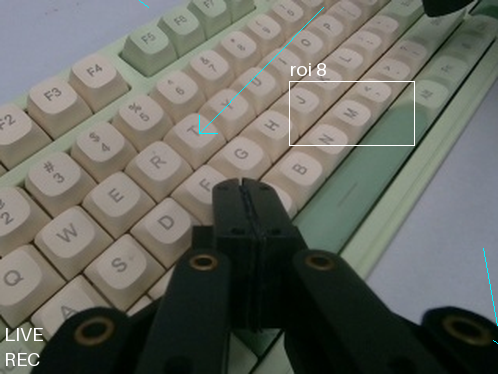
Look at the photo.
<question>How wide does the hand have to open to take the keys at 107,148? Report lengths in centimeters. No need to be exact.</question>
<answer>2</answer>
